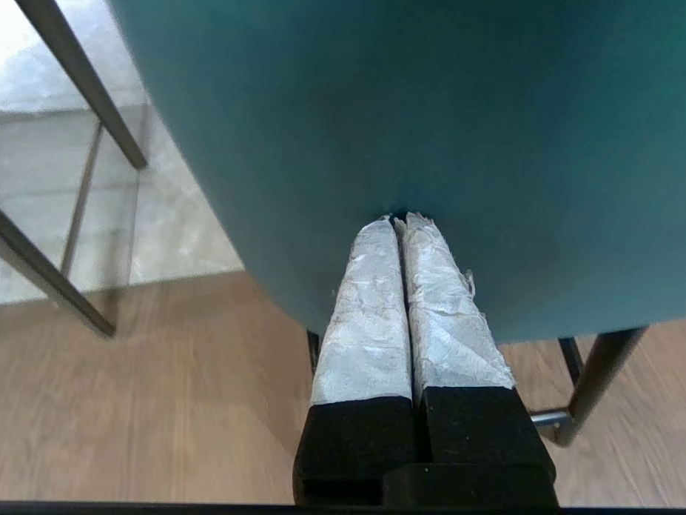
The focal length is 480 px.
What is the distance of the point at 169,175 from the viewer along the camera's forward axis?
3.690 feet

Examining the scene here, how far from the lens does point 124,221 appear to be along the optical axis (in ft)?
3.467

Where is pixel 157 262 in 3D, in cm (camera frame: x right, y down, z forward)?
(-38.1, 1.1, 99.9)

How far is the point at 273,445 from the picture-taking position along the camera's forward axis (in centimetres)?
80.7

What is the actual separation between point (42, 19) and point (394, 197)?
2.908 ft

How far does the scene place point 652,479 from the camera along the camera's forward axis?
29.64 inches

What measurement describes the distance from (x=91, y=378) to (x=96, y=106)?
51.8cm

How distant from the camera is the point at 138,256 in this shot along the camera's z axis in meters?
1.007

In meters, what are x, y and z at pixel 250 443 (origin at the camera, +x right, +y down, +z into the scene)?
(-0.155, 0.313, 0.810)

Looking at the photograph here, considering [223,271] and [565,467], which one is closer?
[565,467]

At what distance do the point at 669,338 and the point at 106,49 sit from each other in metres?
1.559

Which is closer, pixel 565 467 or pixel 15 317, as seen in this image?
pixel 565 467

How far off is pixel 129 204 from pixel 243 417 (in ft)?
1.823

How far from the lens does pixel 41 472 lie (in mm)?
793

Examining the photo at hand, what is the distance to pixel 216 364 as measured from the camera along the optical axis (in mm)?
881

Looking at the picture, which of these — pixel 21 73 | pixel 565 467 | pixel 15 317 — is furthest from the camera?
pixel 21 73

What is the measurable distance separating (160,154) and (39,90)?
44.1cm

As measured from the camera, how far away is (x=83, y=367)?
884mm

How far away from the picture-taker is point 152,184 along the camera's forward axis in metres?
1.112

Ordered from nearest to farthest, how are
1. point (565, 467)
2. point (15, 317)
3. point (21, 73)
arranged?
1. point (565, 467)
2. point (15, 317)
3. point (21, 73)

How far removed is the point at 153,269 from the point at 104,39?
83.1 cm

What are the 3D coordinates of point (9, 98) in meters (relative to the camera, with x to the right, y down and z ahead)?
(-0.872, -0.415, 1.276)

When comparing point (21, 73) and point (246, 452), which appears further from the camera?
point (21, 73)
